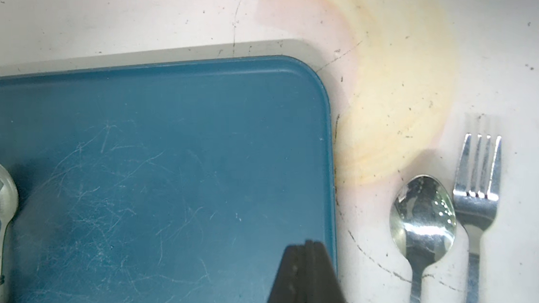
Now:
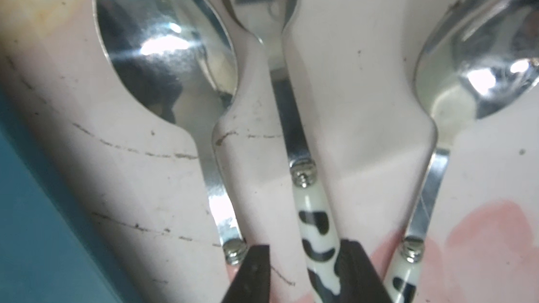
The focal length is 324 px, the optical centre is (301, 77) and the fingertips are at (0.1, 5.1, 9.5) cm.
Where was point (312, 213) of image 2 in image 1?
out of view
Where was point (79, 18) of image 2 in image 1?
[378, 184]
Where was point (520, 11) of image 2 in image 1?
out of view
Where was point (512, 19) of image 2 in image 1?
out of view
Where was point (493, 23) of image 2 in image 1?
out of view
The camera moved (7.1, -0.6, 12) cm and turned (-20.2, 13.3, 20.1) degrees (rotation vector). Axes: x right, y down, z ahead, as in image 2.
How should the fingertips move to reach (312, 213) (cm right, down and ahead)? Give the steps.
In image 1: out of view, so can't triangulate
Depth by eye ≈ 10.8 cm
Right of the camera ≈ 0.4 cm
Down from the camera ≈ 4.2 cm
Offset = (right, down, depth) − fingertips = (0.4, 4.2, 10.8) − (0.1, 5.1, 9.5) = (0.3, -0.9, 1.3) cm
If I closed now, would that point be between the fingertips? no
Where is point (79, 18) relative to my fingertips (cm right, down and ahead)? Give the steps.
In image 1: (378, 184)
Lens distortion: small
With the camera's turn undone = (378, 184) rotated by (20.2, -13.3, -20.1) degrees = (311, 49)
Parallax in x = 311 − 79 = 232 px
Pixels from centre = 311 − 301 = 10 px
Depth = (focal length × move right − pixels from centre × move ahead) ÷ parallax = (324 × 7.1 − 10 × 12) ÷ 232 = (2300.4 − 120) ÷ 232 = 2180.4 ÷ 232 = 9.4 cm
Right of the camera = (x − centre x) × depth ÷ focal length = (79 − 301) × 9.4 ÷ 324 = -6.4 cm
Down from the camera = (y − centre y) × depth ÷ focal length = (18 − 77) × 9.4 ÷ 324 = -1.7 cm
Offset = (right, down, depth) − fingertips = (-6.4, -1.7, 9.4) − (0.1, 5.1, 9.5) = (-6.5, -6.8, -0.1) cm
If I closed now, would that point be between the fingertips? no
